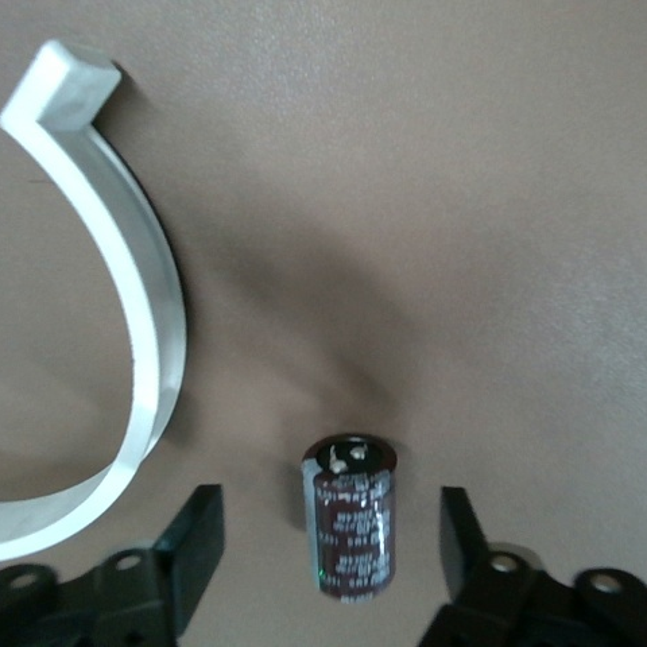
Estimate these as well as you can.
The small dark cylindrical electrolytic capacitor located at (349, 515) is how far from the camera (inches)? 6.3 inches
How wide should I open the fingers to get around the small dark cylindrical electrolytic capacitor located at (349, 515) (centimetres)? 2.8 centimetres
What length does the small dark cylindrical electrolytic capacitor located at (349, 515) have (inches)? 2.1 inches
